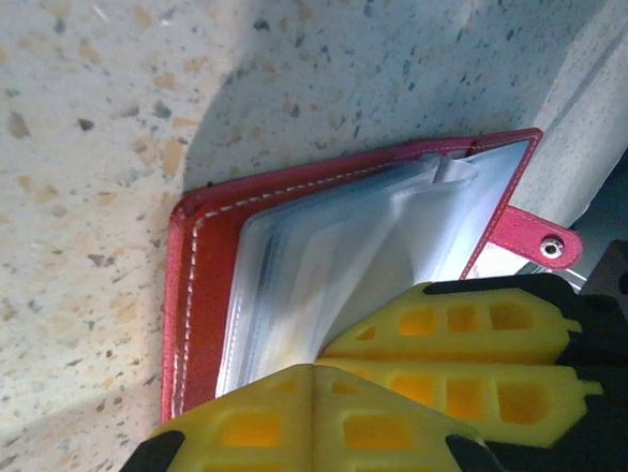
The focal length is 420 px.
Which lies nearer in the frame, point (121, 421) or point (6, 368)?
point (6, 368)

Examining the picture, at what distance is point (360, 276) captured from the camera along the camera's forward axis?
0.352 feet

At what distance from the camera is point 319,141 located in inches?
3.29

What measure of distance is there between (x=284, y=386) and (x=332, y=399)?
0.42 inches

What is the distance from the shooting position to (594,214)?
0.631m

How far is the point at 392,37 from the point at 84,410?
3.65 inches

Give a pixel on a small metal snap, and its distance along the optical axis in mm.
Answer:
(551, 247), 206 mm

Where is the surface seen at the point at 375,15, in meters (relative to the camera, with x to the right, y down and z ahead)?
(0.011, -0.040, 0.076)

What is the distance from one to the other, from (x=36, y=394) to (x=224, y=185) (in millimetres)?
45

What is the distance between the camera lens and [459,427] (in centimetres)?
6.5

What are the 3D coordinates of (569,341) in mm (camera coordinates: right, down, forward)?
(60, 25, 97)

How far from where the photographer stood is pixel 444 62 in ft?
0.336

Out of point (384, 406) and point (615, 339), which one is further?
point (615, 339)

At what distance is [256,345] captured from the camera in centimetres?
9.0

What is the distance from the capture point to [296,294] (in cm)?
9.1

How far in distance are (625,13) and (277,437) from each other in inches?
9.55

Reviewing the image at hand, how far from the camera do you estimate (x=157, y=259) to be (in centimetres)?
6.9

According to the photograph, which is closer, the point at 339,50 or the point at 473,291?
the point at 339,50

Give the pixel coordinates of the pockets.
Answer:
(334,255)
